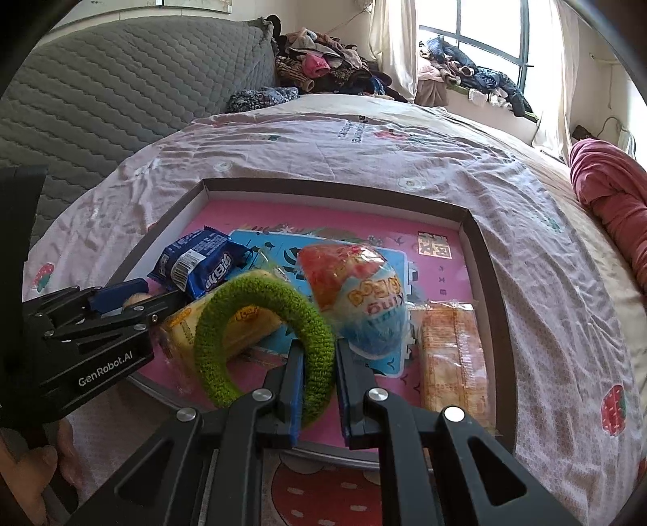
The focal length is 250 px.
Along the viewing direction, how far away is the point at column 316, row 107? A rough figure will do. Tell me briefly.
=> It's 776 mm away.
How far is the point at column 423, row 153 from me, looking through this camera? A rough figure will do. Tell me briefly.
=> It's about 373 mm away.
Give me the range from the camera to the point at column 302, row 301. A rough figure will do. Tell me briefly.
=> Its depth is about 115 mm.
